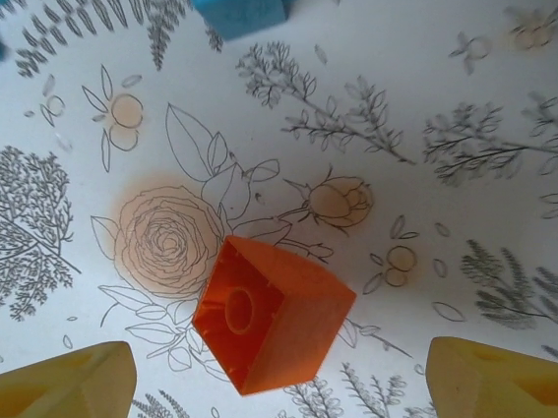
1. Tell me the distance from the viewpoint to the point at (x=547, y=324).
~11.8 cm
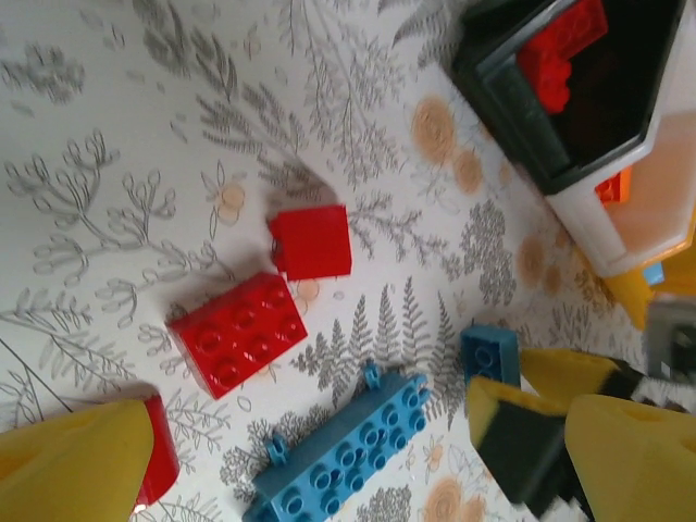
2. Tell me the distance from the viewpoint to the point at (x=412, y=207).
~25.3 cm
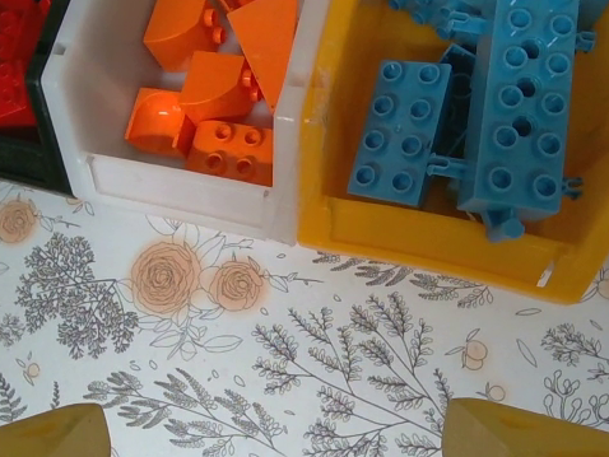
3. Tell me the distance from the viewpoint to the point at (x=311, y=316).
~25.0 cm
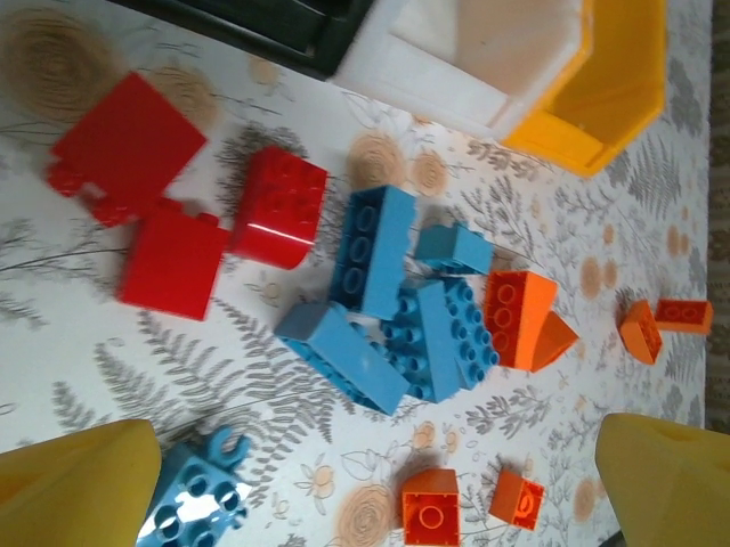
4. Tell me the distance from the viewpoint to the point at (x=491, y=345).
~28.3 cm
